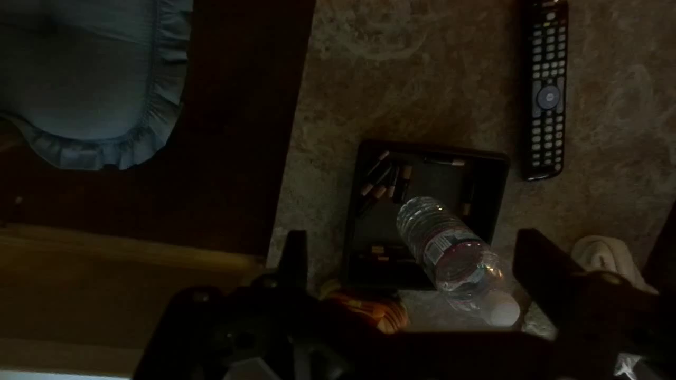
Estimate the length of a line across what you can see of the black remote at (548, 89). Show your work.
True span: about 4.4 cm
Opposite edges: (525, 89), (565, 90)
Apparent span = sqrt((565 - 525)^2 + (90 - 89)^2) = 40 px
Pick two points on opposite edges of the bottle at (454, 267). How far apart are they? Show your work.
True span: about 5.8 cm
Opposite edges: (435, 286), (482, 241)
Apparent span = sqrt((482 - 435)^2 + (286 - 241)^2) = 65 px
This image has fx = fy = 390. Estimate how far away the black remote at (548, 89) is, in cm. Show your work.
Depth = focal length * true span / apparent span = 390 * 4.4 / 40 = 42.9 cm
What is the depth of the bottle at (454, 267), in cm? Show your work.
Depth = focal length * true span / apparent span = 390 * 5.8 / 65 = 34.8 cm
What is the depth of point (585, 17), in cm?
43.6
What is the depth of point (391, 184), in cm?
44.5
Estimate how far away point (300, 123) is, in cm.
42.7
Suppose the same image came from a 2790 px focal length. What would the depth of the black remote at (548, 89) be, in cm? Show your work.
Depth = focal length * true span / apparent span = 2790 * 4.4 / 40 = 306.9 cm
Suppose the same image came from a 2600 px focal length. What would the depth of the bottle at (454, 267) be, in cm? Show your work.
Depth = focal length * true span / apparent span = 2600 * 5.8 / 65 = 232.0 cm
